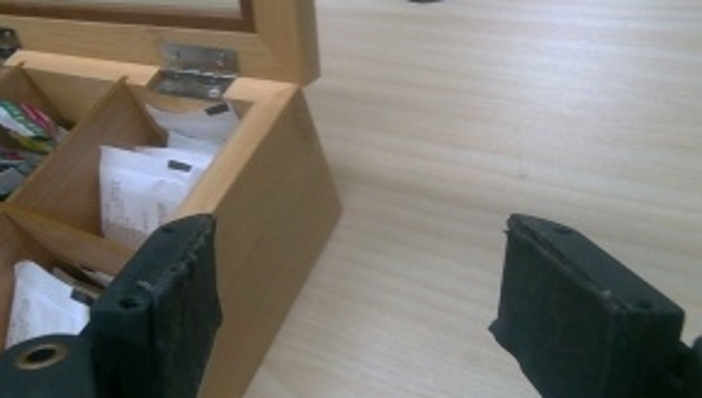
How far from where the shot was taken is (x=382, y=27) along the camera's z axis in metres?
0.330

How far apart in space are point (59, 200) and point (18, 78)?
0.281ft

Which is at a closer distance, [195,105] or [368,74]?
[195,105]

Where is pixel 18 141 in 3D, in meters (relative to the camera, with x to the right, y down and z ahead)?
(-0.153, -0.026, 0.232)

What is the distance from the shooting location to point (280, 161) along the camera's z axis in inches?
7.27

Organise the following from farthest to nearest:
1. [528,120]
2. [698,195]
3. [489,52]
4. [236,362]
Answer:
1. [489,52]
2. [528,120]
3. [698,195]
4. [236,362]

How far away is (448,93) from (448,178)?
58mm

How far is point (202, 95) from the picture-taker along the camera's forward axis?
0.644 feet

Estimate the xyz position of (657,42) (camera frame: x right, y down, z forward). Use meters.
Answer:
(0.152, -0.078, 0.276)

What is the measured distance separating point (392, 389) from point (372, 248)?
62mm

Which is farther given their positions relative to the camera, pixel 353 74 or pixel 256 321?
pixel 353 74

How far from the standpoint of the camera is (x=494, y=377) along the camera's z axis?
0.187 m

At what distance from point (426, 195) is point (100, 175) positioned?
139mm

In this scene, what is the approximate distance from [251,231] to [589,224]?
5.32 inches

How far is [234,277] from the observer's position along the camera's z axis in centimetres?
17.4

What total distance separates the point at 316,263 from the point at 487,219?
0.075m

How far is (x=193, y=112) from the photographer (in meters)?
0.196

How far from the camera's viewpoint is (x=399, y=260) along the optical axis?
0.733ft

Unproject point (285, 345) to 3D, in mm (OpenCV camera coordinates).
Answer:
(-26, 59, 208)

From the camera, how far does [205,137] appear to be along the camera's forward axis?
0.211 meters

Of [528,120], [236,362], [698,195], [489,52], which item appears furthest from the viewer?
[489,52]

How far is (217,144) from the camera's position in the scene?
8.32 inches

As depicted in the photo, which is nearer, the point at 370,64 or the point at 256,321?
the point at 256,321
